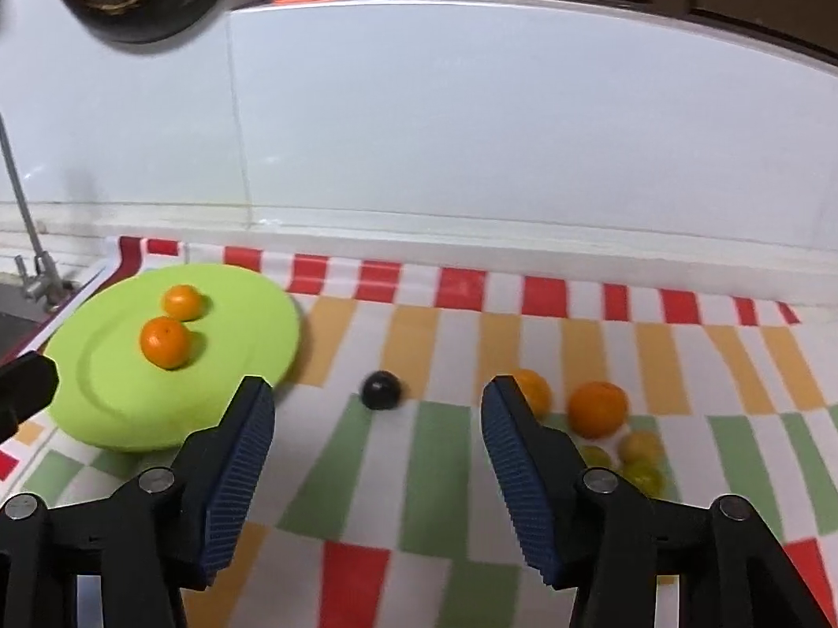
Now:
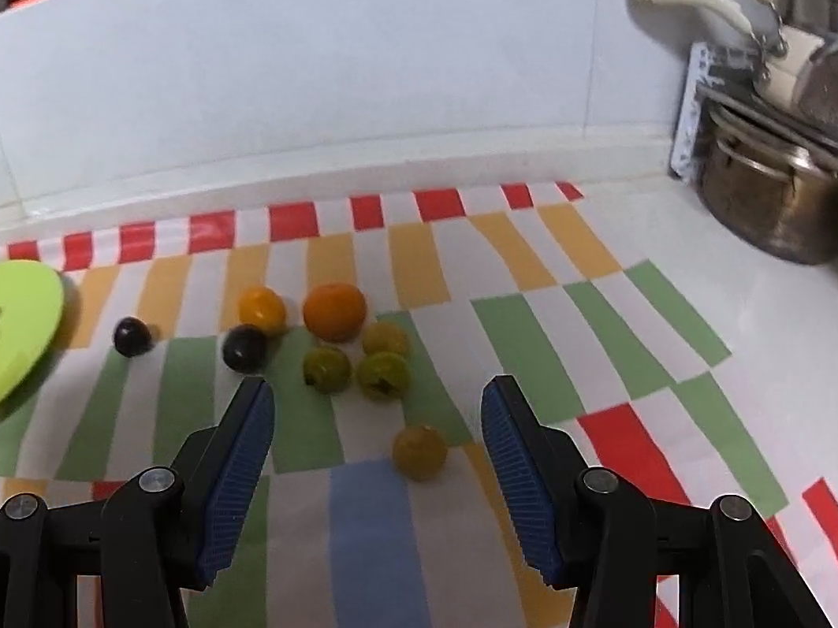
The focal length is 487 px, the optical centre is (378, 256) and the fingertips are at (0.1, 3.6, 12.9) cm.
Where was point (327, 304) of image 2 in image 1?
[598, 403]
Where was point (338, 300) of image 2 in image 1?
[609, 401]
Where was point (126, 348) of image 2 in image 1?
[372, 401]
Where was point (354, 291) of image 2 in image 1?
[621, 394]
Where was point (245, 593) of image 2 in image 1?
out of view
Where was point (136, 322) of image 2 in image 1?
[390, 377]
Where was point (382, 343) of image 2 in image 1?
[642, 453]
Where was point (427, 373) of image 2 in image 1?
[668, 484]
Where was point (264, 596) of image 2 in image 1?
out of view
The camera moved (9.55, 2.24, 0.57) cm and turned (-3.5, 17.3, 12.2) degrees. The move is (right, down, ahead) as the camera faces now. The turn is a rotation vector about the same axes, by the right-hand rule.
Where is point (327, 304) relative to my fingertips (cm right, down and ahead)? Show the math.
Same point in image 1: (598, 403)
Lens distortion: too large to triangulate
Depth ≈ 30.1 cm
Right of the camera = (x − centre x) × depth / focal length = (327 − 378) × 30.1 / 487 = -3.2 cm
Down from the camera = (y − centre y) × depth / focal length = (304 − 256) × 30.1 / 487 = 3.0 cm
From the fingertips = (right, down, depth) − fingertips = (-3.2, 3.0, 30.1) − (0.1, 3.6, 12.9) = (-3.3, -0.6, 17.2) cm
Between the fingers? no
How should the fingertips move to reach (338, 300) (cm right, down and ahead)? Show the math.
Same point in image 1: (609, 401)
Lens distortion: too large to triangulate
Depth ≈ 30.2 cm
Right of the camera = (x − centre x) × depth / focal length = (338 − 378) × 30.2 / 487 = -2.5 cm
Down from the camera = (y − centre y) × depth / focal length = (300 − 256) × 30.2 / 487 = 2.7 cm
From the fingertips = (right, down, depth) − fingertips = (-2.5, 2.7, 30.2) − (0.1, 3.6, 12.9) = (-2.6, -0.9, 17.3) cm
Between the fingers? no
